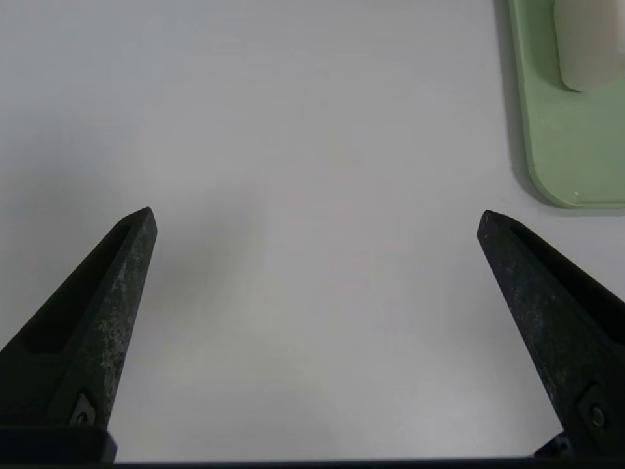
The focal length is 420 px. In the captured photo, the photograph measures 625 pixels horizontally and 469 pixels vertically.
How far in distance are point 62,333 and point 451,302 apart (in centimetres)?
26.2

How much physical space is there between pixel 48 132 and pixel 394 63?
265 millimetres

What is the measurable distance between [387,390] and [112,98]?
11.34 inches

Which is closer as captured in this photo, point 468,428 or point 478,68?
point 468,428

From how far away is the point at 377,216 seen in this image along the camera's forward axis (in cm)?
30.1

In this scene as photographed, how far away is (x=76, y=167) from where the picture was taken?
0.973ft

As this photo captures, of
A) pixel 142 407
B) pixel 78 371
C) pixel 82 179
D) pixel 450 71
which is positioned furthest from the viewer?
pixel 450 71

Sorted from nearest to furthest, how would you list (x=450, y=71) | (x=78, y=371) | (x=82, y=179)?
(x=78, y=371)
(x=82, y=179)
(x=450, y=71)

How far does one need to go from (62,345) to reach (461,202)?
281 millimetres

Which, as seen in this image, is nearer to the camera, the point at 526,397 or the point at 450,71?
the point at 526,397

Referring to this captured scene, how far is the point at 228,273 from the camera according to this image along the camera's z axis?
0.946ft

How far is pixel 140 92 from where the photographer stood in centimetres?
30.9

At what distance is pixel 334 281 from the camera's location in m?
0.29

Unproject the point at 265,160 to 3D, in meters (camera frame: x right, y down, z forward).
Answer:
(-0.034, -0.054, 0.304)

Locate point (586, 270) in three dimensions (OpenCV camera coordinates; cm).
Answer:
(19.1, 2.5, 30.2)

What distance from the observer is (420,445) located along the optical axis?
275mm

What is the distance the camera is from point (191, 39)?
1.044 feet

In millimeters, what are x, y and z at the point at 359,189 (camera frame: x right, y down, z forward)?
(33, -32, 303)

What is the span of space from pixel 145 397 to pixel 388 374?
0.534ft

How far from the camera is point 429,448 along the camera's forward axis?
27.5cm

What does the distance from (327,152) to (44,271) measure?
218mm

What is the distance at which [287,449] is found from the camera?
27.0cm

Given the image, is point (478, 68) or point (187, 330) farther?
point (478, 68)
